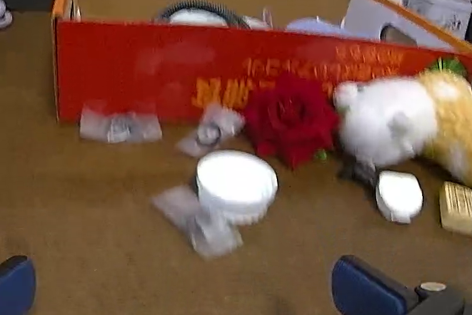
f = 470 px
Ranking the red cardboard box and the white cap at (237, 187) by distance from the camera, which comes out farther?
Options: the red cardboard box | the white cap
Answer: the red cardboard box
Tell me if the white cap at (237, 187) would slide into a 20 mm opening without touching the sides.
Options: No | Yes
Answer: No
